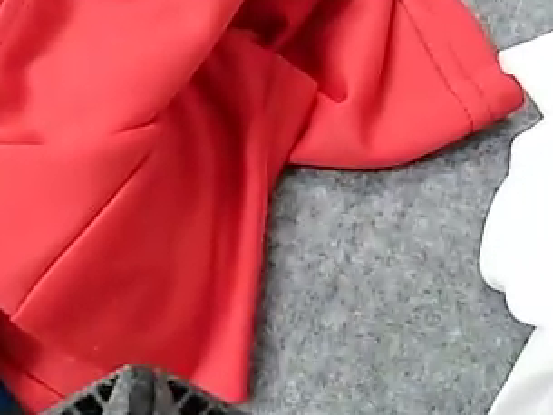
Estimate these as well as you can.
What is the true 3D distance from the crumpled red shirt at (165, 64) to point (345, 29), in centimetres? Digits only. 8.6
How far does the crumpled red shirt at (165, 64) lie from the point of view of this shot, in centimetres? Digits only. 21.6
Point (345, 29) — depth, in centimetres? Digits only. 28.1
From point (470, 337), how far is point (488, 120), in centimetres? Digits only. 6.7
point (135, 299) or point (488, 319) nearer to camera point (135, 299)
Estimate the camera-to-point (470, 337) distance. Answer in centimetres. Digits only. 24.5
